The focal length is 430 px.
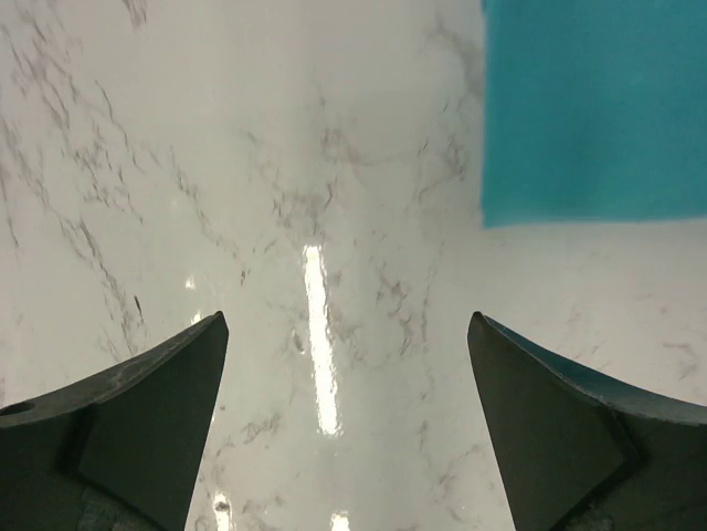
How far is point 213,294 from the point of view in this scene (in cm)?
28.7

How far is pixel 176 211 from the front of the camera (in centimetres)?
28.5

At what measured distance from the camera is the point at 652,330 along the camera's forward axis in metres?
0.21

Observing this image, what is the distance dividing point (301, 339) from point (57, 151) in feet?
0.73

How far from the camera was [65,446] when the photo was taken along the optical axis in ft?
0.22

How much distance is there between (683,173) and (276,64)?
0.702 feet

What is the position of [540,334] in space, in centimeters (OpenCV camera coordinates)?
(10.0, 3.6, 22.8)

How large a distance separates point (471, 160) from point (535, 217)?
0.142 ft

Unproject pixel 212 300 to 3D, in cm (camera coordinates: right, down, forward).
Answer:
(-9.3, 2.2, 28.8)

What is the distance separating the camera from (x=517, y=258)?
0.23m

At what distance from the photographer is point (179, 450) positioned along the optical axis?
0.358 ft

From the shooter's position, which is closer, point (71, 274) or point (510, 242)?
point (510, 242)

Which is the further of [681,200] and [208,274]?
[208,274]

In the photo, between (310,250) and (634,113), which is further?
(310,250)

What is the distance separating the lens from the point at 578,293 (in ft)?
0.72

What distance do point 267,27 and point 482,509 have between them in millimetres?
308

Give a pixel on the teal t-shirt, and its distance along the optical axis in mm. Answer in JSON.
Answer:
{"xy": [597, 111], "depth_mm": 202}

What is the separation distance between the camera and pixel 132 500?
0.283 ft
